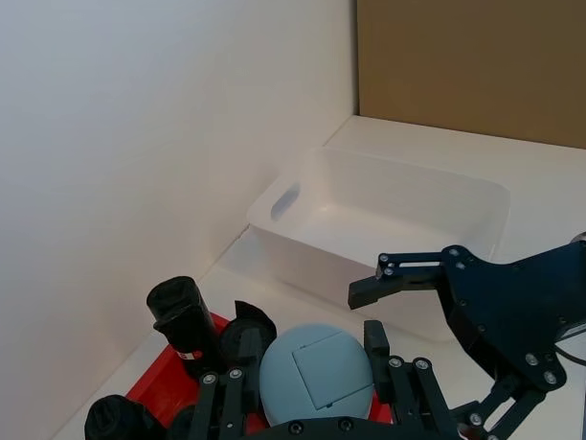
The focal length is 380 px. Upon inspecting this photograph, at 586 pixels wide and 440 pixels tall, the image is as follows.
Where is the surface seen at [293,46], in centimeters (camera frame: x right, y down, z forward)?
(0.1, -29.5, 63.6)

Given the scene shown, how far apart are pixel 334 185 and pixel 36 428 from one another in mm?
490

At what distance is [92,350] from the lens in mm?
449

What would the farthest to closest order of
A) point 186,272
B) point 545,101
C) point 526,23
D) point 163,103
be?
1. point 545,101
2. point 526,23
3. point 186,272
4. point 163,103

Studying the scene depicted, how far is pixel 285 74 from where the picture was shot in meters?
0.638

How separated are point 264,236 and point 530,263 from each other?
0.323m

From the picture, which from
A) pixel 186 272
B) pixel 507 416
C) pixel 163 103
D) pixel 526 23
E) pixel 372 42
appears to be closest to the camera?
pixel 507 416

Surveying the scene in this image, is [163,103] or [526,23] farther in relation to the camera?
[526,23]

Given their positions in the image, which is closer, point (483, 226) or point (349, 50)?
point (483, 226)

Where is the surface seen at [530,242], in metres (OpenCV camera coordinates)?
(0.355, 0.033, 0.554)

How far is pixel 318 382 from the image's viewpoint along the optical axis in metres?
0.163

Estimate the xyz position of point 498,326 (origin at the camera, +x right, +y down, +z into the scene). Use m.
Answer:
(0.103, 0.053, 0.188)

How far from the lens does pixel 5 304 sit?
1.153 feet

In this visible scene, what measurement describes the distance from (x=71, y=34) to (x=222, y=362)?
0.352m

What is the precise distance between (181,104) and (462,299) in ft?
1.303

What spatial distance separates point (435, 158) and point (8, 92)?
2.194 feet

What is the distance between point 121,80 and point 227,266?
30.8cm

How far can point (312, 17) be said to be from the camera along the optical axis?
26.07 inches

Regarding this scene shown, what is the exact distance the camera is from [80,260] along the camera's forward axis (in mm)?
406

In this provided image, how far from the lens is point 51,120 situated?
34.4 centimetres

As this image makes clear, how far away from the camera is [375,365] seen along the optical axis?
160 mm

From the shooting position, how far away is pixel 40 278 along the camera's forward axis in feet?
1.223

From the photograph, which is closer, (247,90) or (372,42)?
(247,90)
